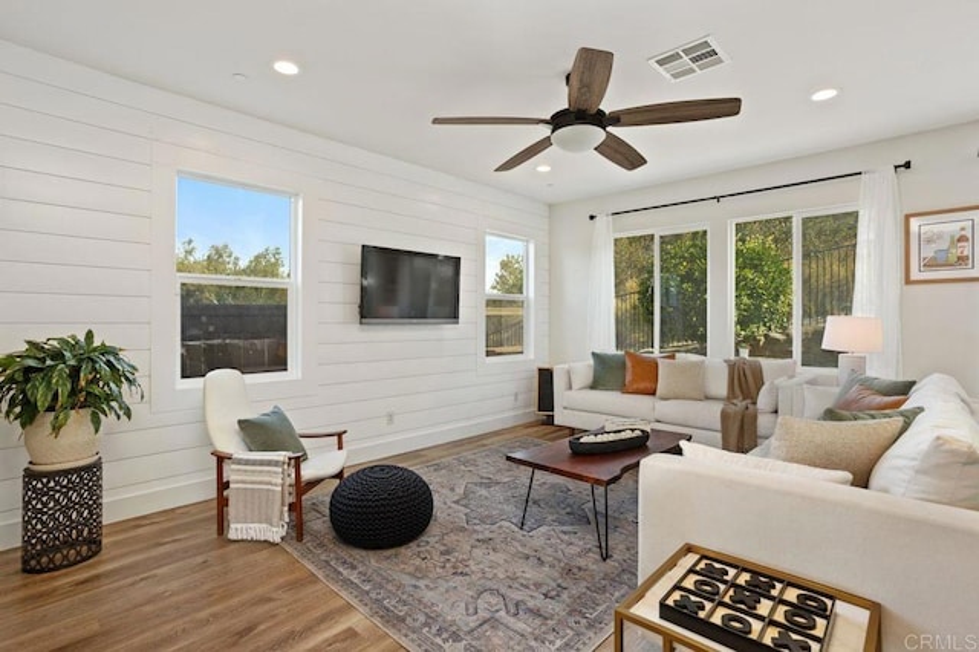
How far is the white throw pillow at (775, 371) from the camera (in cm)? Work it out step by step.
Endpoints: (762, 370), (796, 370)
Real span ≈ 30.9 cm
Span in pixels = 796 − 762 = 34 px
Focal length ≈ 480 px
Depth = focal length × real span / span in pixels = 480 × 30.9 / 34 = 436.2 cm
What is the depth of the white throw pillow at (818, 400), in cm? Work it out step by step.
Endpoints: (803, 390), (838, 390)
Real span ≈ 24.1 cm
Span in pixels = 838 − 803 = 35 px
Depth = focal length × real span / span in pixels = 480 × 24.1 / 35 = 330.5 cm
